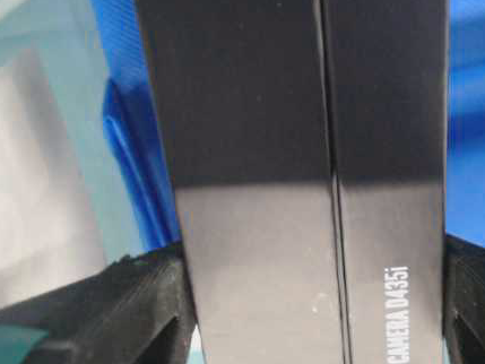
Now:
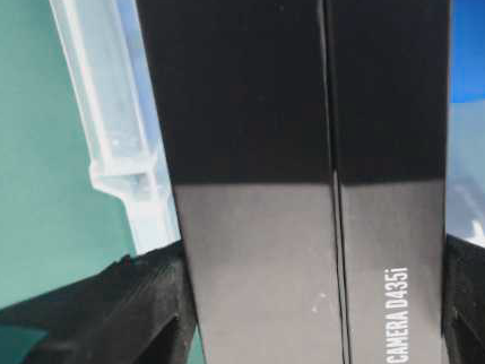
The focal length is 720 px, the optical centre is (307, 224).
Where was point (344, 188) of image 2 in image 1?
moved
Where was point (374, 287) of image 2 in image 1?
moved
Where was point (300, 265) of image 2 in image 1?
moved
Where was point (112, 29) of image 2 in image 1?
out of view
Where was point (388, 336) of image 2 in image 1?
moved
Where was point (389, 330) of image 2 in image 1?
moved
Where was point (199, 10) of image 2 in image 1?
moved
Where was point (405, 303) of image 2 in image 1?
moved
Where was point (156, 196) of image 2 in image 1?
out of view
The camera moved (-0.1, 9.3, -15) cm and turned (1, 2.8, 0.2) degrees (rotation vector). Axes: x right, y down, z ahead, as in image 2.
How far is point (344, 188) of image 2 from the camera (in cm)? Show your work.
In image 1: it moved, so can't triangulate
Estimated depth ≈ 13.9 cm
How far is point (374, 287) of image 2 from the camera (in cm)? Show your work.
In image 1: it moved, so can't triangulate
Estimated depth ≈ 15.1 cm
